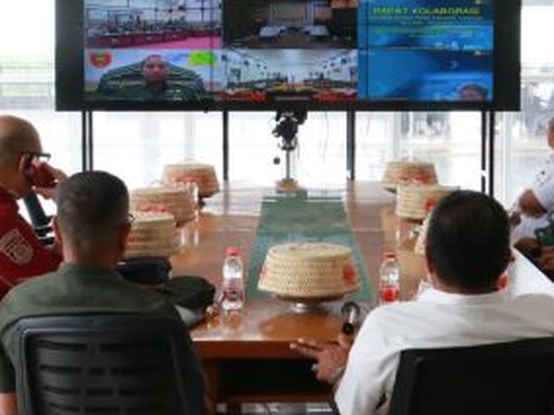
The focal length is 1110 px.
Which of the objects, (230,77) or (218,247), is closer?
(218,247)

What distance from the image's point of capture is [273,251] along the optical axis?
313cm

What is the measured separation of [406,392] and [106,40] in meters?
5.29

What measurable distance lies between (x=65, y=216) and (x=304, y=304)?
2.68ft

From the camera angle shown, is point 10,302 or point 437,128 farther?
point 437,128

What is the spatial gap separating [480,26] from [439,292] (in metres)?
5.08

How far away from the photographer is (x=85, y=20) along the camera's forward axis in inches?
280

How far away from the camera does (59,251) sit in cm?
379

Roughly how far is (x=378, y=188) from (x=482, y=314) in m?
3.43

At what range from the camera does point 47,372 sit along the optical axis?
2365mm

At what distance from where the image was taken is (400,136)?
9.55 meters

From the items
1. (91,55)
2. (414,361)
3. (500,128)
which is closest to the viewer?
(414,361)

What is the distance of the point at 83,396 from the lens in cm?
237

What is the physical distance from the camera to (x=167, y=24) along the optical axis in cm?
712

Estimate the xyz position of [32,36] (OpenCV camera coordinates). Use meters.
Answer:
(-2.08, -1.46, 9.45)

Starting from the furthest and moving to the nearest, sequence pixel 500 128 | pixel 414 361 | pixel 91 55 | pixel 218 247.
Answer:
pixel 500 128 → pixel 91 55 → pixel 218 247 → pixel 414 361

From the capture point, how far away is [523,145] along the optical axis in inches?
376

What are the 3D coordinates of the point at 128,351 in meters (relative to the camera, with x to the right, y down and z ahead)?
(-0.30, 0.29, 2.30)

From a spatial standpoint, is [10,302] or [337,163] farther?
[337,163]

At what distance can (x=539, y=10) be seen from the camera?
9.40 m

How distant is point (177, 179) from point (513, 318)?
3.00m

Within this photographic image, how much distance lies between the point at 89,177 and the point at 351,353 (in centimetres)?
71

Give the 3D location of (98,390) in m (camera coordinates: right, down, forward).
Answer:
(-0.37, 0.38, 2.35)
